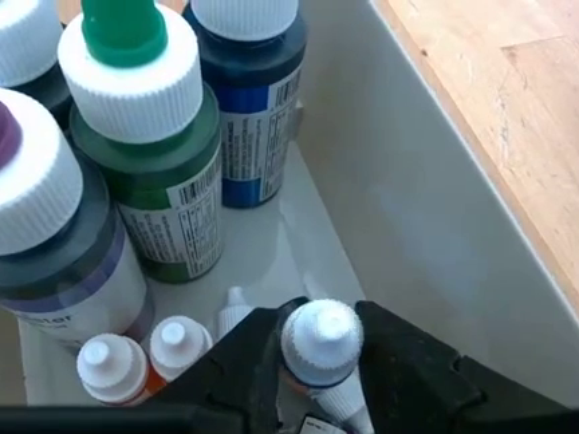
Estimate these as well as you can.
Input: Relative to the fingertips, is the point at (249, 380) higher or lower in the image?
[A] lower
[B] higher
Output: [A]
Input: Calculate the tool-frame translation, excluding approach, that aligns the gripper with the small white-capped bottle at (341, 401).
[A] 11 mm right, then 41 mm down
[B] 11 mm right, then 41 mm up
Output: [A]
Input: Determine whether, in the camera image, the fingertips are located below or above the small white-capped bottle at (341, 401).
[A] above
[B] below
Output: [A]
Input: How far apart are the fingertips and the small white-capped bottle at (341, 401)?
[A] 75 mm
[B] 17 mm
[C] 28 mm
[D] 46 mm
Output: [D]
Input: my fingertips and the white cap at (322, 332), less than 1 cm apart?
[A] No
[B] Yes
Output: [A]
